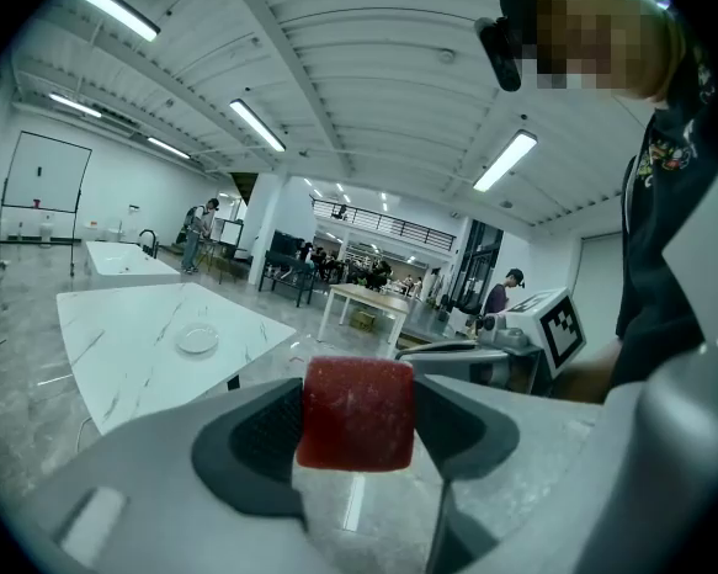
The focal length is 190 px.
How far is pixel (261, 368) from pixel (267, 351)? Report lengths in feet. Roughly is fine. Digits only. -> 4
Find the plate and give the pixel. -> (198, 339)
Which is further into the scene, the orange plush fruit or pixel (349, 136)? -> not visible
